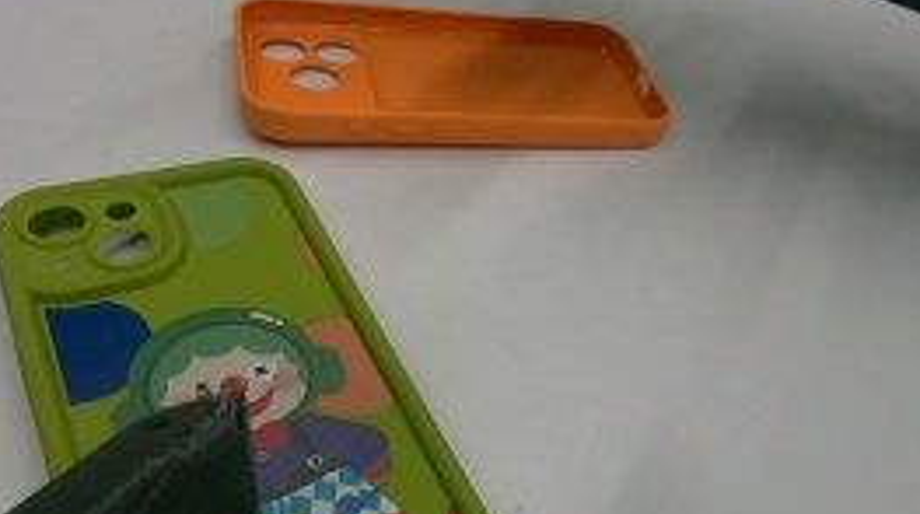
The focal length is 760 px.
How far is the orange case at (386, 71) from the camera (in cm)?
28.4
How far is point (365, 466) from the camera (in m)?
0.164
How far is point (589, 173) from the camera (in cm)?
26.8
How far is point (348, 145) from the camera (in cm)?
25.0
